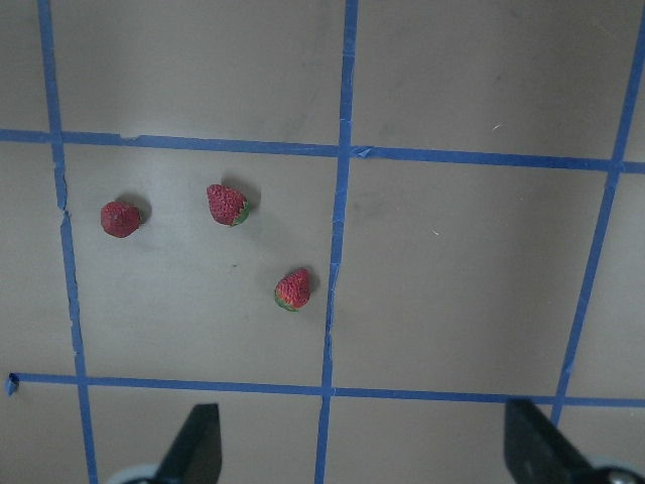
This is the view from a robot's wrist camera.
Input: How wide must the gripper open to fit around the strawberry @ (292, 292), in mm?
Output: 34 millimeters
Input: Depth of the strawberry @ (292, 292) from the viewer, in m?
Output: 0.407 meters
